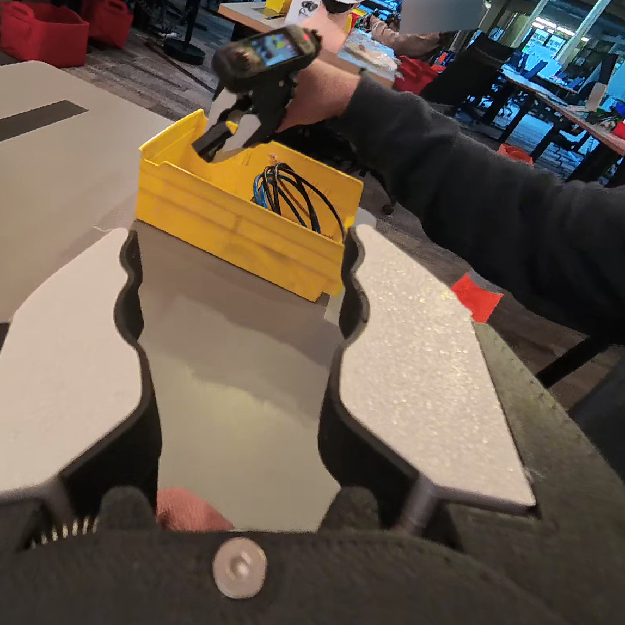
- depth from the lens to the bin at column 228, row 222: 51.9 cm.
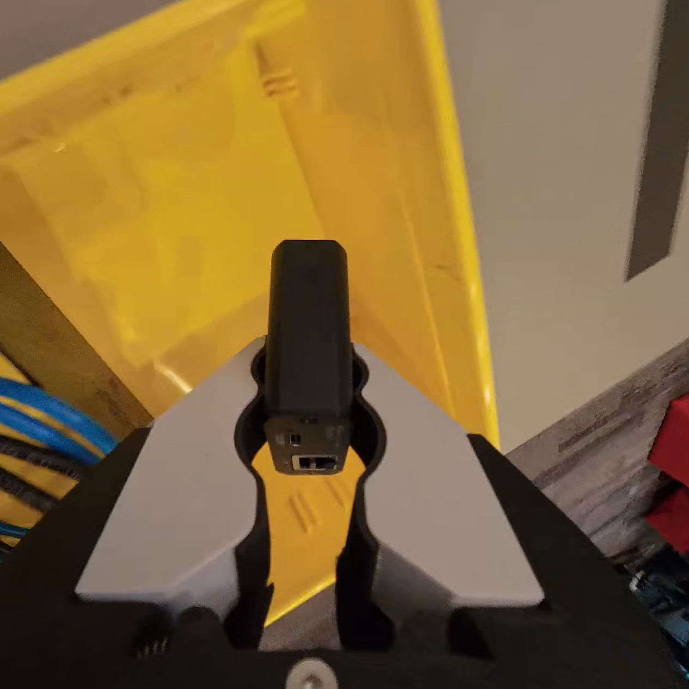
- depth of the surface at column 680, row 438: 215.0 cm.
